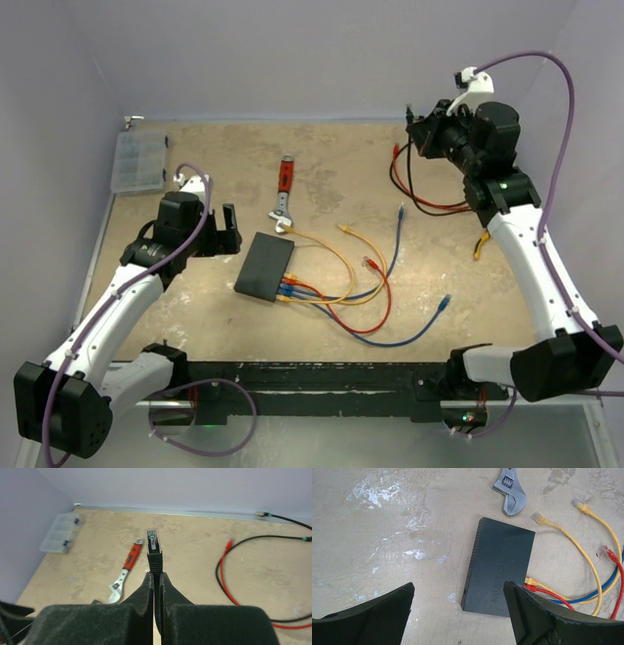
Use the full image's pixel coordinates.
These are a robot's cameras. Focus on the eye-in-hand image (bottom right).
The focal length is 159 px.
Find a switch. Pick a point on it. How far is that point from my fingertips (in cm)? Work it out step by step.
Where the fingertips would meet: pixel (462, 584), depth ≈ 14.8 cm
Switch: pixel (503, 567), depth ≈ 27.1 cm
Forward = object depth − fingertip depth = 27.1 − 14.8 = 12.3 cm
Right of the fingertips ≈ 6.5 cm
Down from the fingertips ≈ -0.8 cm
Straight-line distance = √(forward² + right² + down²) = √(12.3² + 6.5² + (-0.8)²) = 13.9 cm
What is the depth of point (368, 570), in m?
0.25
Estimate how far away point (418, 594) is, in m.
0.27
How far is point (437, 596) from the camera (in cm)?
27.4
